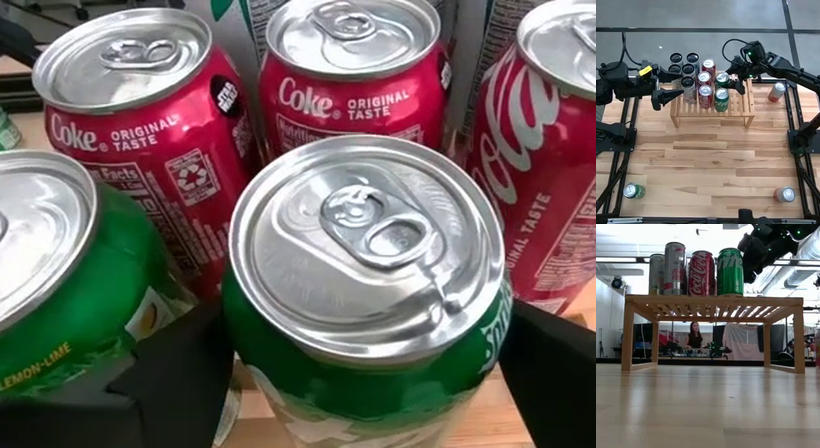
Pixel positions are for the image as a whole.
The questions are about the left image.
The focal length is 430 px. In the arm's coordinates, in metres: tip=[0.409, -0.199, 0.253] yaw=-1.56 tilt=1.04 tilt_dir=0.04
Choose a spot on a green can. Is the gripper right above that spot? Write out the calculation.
Green can: at (364, 304)
Where the gripper would land: (375, 310)
Gap right in the picture ~ -0.003 m
Gap up in the picture ~ -0.015 m
Picture right, in the arm's axes = (cos(yaw), sin(yaw)) = (cos(-1.56), sin(-1.56)) = (0.011, -1.000)
Picture up, in the arm's axes = (-sin(yaw), cos(yaw)) = (1.000, 0.011)
Move = gap right * picture right + gap up * picture up = -0.003 * (0.011, -1.000) + (-0.015) * (1.000, 0.011) = (-0.015, 0.003) m
Target = tip + move = (0.409, -0.199) + (-0.015, 0.003) = (0.394, -0.196) m
Length of the move = sqrt((-0.015)**2 + 0.003**2) = 0.015 m
Lined up (within 0.02 m)? 0.015 < 0.02, so yes
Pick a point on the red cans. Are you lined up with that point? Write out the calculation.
Red cans: at (142, 132)
Where the gripper would land: (375, 310)
Gap right in the picture ~ -0.065 m
Gap up in the picture ~ 0.046 m
Picture right, in the arm's axes = (cos(yaw), sin(yaw)) = (cos(-1.56), sin(-1.56)) = (0.011, -1.000)
Picture up, in the arm's axes = (-sin(yaw), cos(yaw)) = (1.000, 0.011)
Move = gap right * picture right + gap up * picture up = -0.065 * (0.011, -1.000) + 0.046 * (1.000, 0.011) = (0.045, 0.066) m
Target = tip + move = (0.409, -0.199) + (0.045, 0.066) = (0.454, -0.133) m
Length of the move = sqrt(0.045**2 + 0.066**2) = 0.080 m
Lined up (within 0.02 m)? 0.080 >= 0.02, so no
